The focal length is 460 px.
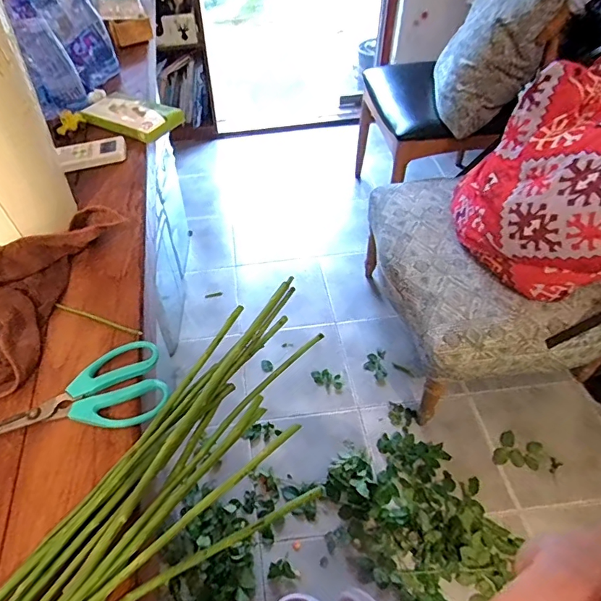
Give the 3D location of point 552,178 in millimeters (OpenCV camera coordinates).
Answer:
(468, -230, 915)

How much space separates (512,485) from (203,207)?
1.477 meters

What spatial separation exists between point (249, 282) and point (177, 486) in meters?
1.238

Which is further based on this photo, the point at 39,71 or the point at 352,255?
the point at 352,255

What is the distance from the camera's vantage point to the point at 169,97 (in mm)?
2015

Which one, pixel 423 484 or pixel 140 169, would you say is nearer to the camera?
pixel 140 169

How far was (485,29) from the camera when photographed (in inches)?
47.87

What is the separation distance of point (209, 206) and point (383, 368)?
3.515 ft

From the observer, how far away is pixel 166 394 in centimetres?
43.7

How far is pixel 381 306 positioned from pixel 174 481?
1146mm

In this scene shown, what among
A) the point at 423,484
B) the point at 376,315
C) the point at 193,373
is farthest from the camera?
the point at 376,315

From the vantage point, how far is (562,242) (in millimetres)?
894

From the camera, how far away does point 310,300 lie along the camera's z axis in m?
1.486

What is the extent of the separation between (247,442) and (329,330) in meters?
0.429

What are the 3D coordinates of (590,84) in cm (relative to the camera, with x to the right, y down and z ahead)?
(56.2, -42.4, 95.7)

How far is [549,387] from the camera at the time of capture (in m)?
1.289

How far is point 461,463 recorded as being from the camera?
3.830 ft

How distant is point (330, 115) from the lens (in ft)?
7.772

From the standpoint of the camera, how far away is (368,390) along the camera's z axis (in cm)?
129.1

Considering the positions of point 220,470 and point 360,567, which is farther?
point 220,470

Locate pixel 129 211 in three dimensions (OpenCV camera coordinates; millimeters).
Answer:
(-249, -130, 646)

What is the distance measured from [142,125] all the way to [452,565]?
106.4cm

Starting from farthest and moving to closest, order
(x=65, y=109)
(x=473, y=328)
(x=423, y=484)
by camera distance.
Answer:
1. (x=423, y=484)
2. (x=473, y=328)
3. (x=65, y=109)
